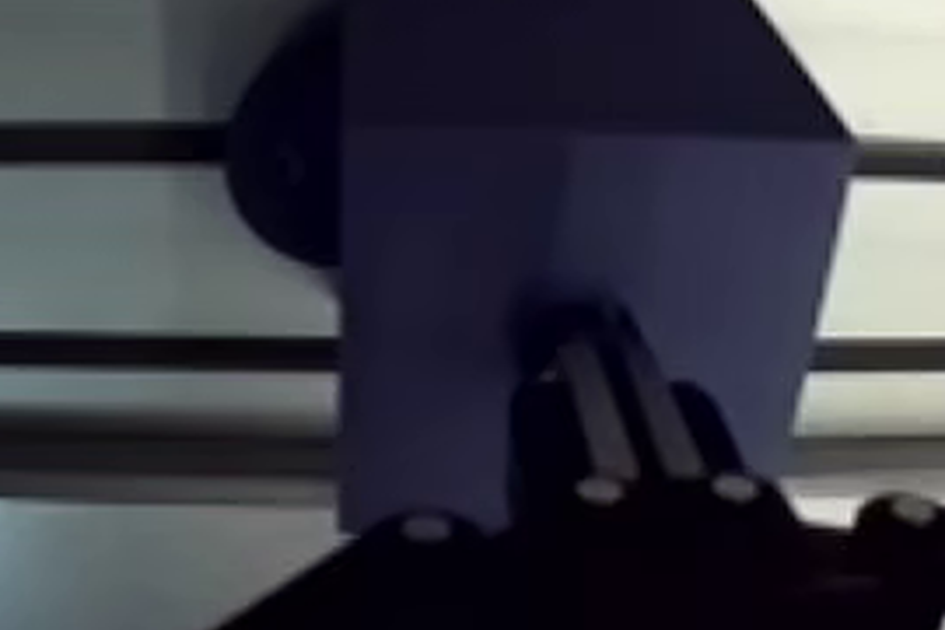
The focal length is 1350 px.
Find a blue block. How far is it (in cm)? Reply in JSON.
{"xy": [600, 152], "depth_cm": 18.6}
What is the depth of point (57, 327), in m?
0.284
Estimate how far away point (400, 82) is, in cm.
19.7
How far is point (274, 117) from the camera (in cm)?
24.7
